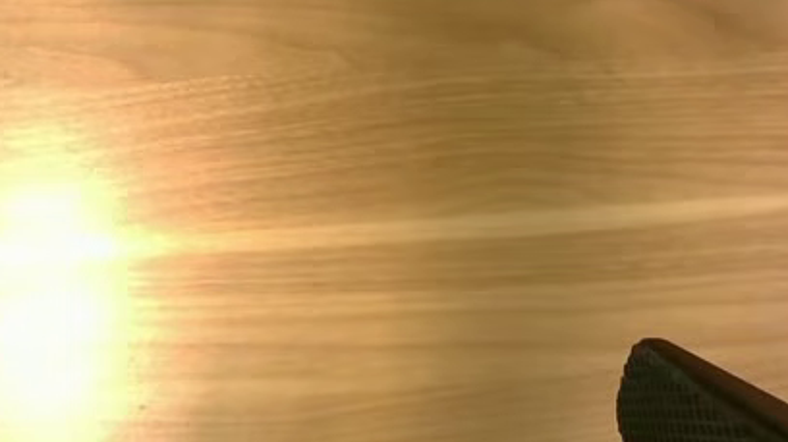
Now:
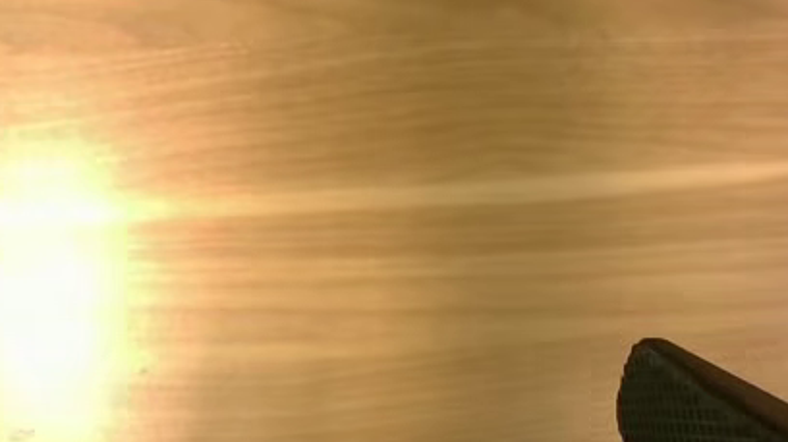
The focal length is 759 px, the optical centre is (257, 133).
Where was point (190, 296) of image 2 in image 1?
[190, 332]
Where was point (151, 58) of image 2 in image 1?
[150, 93]
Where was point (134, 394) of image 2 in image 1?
[132, 431]
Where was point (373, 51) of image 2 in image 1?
[375, 84]
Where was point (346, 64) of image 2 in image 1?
[347, 98]
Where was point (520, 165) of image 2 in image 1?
[523, 198]
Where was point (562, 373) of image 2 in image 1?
[566, 407]
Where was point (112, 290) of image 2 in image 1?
[112, 327]
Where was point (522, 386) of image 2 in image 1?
[525, 421]
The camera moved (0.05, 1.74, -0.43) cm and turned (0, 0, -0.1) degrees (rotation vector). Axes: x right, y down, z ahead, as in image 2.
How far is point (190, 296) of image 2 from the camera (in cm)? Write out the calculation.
In image 1: (190, 332)
Lens distortion: small
Without the rotation = (190, 332) rotated by (0, 0, 0.1) degrees = (190, 332)
Disparity in y = 332 - 296 = 36 px
Pixels from centre = 332 - 133 = 199 px
Depth = (focal length · move down - pixels from centre · move ahead) / disparity = (759 · 1.74 - 199 · (-0.43)) / 36 = (1320.66 - (-85.57)) / 36 = 1406.23 / 36 = 39.1 cm
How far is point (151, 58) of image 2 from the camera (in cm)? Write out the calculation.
In image 1: (150, 93)
Lens distortion: small
Without the rotation = (150, 93) rotated by (0, 0, 0.1) degrees = (150, 93)
Disparity in y = 93 - 58 = 35 px
Pixels from centre = 93 - 133 = -40 px
Depth = (focal length · move down - pixels from centre · move ahead) / disparity = (759 · 1.74 - (-40) · (-0.43)) / 35 = (1320.66 - 17.2) / 35 = 1303.46 / 35 = 37.2 cm
